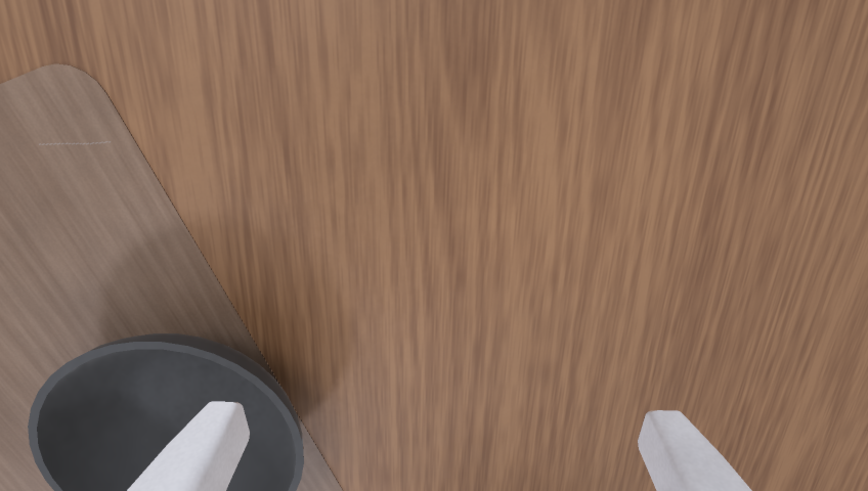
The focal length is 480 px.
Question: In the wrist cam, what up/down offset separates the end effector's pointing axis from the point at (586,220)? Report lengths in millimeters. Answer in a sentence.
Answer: That's 5 millimeters up, gripper frame.

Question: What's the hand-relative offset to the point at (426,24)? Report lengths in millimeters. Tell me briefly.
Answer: Looks like 7 millimeters left, 74 millimeters up and 99 millimeters forward.

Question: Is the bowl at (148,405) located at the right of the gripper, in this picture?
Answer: Nope

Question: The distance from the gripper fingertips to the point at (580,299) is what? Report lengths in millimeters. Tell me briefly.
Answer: Around 111 millimeters to the point at (580,299).

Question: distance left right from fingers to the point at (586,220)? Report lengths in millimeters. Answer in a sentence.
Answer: It comes to 55 millimeters right.

